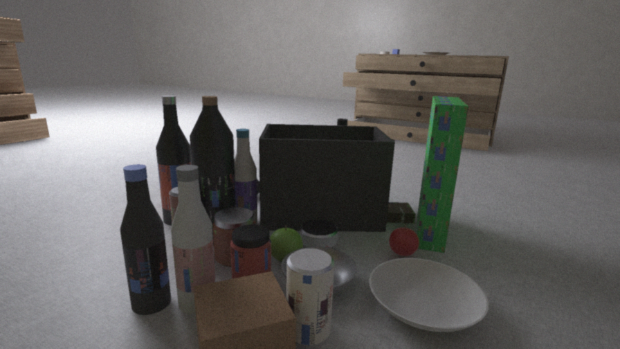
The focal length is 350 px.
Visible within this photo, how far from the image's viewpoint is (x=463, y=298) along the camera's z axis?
1.933ft

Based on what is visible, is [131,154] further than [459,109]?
Yes

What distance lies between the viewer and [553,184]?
1235 millimetres

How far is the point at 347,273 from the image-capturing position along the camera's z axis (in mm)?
644

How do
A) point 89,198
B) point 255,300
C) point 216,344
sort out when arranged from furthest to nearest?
point 89,198, point 255,300, point 216,344

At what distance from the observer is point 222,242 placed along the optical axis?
2.177 ft

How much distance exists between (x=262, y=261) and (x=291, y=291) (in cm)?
12.6

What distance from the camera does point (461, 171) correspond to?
4.453 ft

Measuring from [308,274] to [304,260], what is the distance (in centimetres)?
2.8

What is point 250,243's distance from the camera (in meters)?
0.58

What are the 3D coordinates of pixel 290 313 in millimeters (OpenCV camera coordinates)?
(-25, 179, 456)

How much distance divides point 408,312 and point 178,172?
1.366 feet

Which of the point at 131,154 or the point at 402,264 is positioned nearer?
the point at 402,264

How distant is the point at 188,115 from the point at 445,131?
2.13 metres

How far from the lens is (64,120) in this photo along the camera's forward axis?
2.15 meters

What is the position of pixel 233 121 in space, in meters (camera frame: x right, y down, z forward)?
(-0.500, -0.346, 2.304)

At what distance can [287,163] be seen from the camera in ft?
2.58
